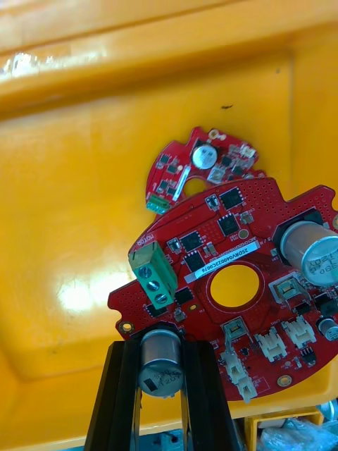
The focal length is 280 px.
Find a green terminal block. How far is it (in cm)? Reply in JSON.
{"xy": [156, 204], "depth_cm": 20.4}
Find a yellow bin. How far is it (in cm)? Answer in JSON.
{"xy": [84, 111], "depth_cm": 19.0}
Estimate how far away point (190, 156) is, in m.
0.202
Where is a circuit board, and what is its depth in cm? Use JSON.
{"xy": [214, 157], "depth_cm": 18.5}
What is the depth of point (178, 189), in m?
0.212
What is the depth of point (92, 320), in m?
0.274
